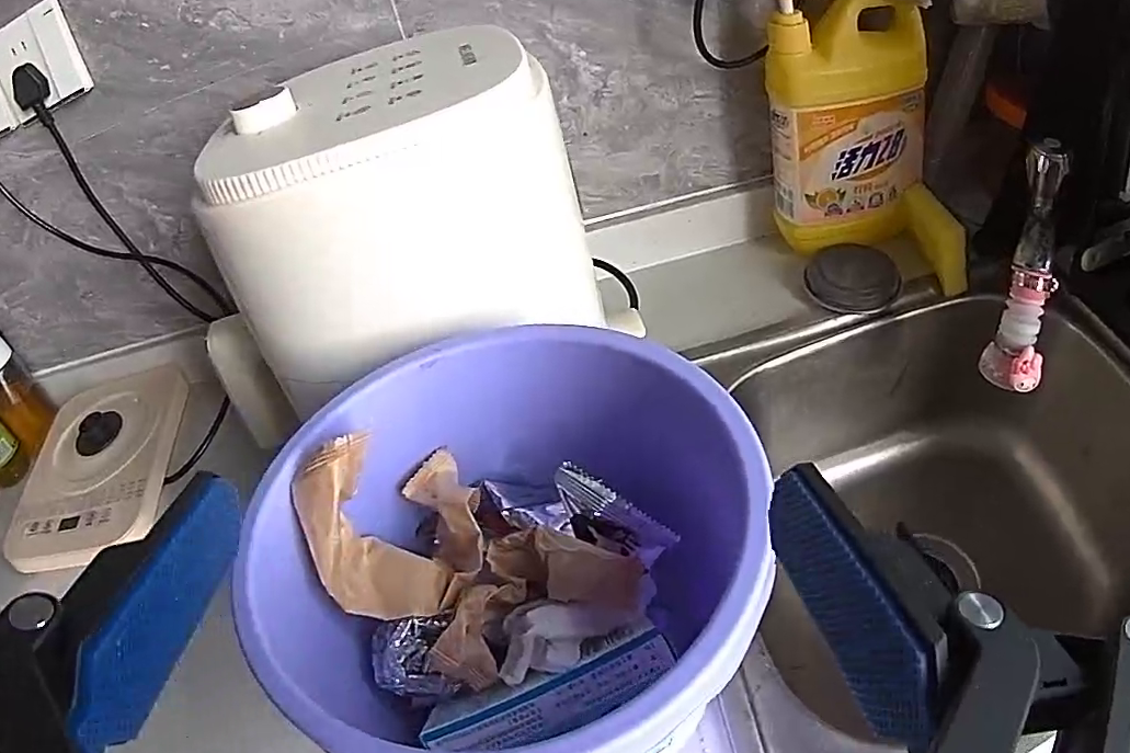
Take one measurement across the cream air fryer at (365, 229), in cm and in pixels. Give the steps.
Real span ≈ 18.4 cm
Opposite edges: (225, 279), (566, 159)
Span in pixels = √((566 - 225)² + (279 - 159)²) = 361 px
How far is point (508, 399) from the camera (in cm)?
30.3
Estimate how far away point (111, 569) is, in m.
0.075
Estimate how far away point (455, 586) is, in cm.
27.1
